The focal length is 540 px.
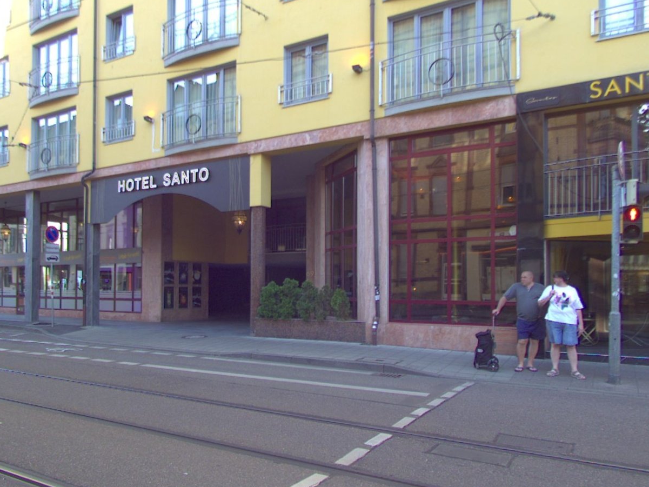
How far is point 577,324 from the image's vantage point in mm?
9594

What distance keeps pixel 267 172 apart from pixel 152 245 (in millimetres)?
7469

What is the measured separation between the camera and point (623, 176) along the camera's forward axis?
11.4 m

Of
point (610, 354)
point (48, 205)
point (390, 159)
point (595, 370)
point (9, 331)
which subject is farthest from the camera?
point (48, 205)

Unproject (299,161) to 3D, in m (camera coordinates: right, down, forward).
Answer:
(-0.79, -2.36, 16.28)

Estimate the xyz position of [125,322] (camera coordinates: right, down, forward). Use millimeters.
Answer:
(-7926, 3033, 20534)

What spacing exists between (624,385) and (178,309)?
15665 millimetres

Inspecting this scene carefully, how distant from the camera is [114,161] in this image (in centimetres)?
1721

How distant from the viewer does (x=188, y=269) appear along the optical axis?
2137cm

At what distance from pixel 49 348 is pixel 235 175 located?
6.64 m

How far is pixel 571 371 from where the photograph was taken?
32.6 feet

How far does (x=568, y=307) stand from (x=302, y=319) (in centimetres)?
630

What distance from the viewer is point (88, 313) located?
694 inches

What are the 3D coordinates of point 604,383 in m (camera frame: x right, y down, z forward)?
(4.42, 2.19, 9.14)

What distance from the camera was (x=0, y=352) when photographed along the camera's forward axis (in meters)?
11.5

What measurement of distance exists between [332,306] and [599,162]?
6.41m

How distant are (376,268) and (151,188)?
25.7 ft

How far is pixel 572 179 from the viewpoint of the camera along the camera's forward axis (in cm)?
1154

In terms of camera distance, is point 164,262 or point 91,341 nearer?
point 91,341

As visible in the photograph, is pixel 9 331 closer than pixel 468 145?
No

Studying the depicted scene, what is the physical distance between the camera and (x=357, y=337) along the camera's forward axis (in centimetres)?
1314

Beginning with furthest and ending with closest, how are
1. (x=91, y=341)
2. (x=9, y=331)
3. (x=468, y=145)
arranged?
1. (x=9, y=331)
2. (x=91, y=341)
3. (x=468, y=145)

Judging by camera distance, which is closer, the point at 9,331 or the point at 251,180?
the point at 251,180
